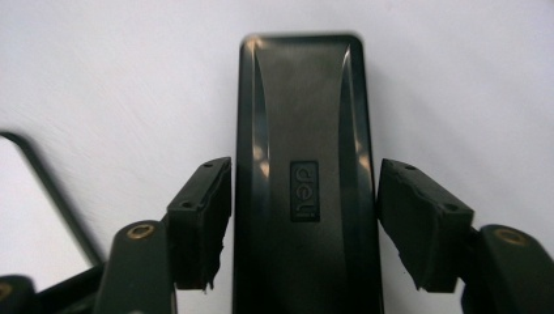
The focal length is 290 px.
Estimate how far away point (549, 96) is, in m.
0.130
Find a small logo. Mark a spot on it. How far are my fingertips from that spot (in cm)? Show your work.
Where the fingertips would meet: pixel (298, 173), depth ≈ 11.2 cm
Small logo: pixel (305, 179), depth ≈ 7.9 cm
Ahead = object depth − fingertip depth = 7.9 − 11.2 = -3.3 cm
Right of the fingertips ≈ -0.1 cm
Down from the fingertips ≈ 0.0 cm
Straight-line distance = √(ahead² + right² + down²) = √((-3.3)² + (-0.1)² + 0.0²) = 3.3 cm
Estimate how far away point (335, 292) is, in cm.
7.5
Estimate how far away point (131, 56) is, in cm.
14.6
